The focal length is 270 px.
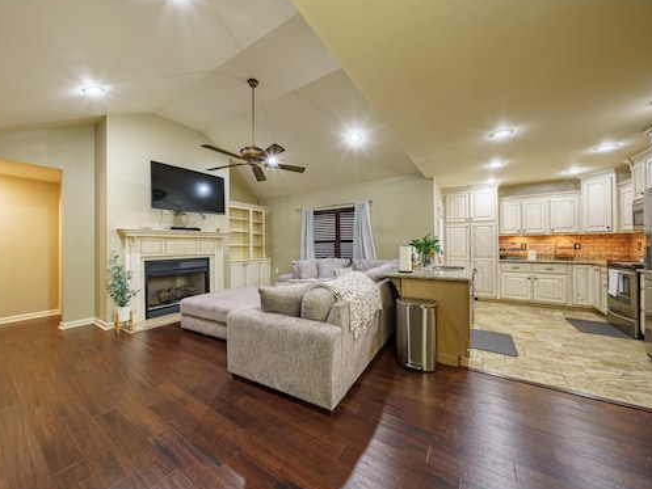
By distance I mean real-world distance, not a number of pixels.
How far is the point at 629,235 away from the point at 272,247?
287 inches

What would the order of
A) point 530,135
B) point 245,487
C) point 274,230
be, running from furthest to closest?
point 274,230, point 530,135, point 245,487

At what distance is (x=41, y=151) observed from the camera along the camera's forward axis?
12.2ft

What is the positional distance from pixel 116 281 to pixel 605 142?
22.2 feet

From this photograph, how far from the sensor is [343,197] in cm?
617

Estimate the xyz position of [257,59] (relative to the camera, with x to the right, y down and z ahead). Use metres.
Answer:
(-0.82, -2.20, 3.14)

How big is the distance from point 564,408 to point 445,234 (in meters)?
4.34

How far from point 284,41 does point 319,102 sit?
119 cm

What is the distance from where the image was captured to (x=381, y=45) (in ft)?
5.37

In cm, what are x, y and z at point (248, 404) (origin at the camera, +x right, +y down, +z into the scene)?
(-61, 125, 208)

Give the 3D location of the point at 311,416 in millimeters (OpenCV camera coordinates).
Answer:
(-113, 1250, 1944)

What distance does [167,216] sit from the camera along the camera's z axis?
463 cm

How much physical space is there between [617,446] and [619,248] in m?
4.91

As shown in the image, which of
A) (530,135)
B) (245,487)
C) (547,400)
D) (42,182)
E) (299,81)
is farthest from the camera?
(42,182)

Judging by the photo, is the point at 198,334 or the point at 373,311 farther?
the point at 198,334

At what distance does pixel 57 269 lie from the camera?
4.57 m

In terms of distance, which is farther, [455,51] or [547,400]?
[547,400]

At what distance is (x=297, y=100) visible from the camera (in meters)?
4.04

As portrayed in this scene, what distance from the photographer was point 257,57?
309 cm

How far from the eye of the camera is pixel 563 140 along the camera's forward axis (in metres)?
3.26

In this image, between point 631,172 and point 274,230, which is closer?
point 631,172

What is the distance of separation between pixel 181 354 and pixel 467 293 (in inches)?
125

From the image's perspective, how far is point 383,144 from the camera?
4679 millimetres
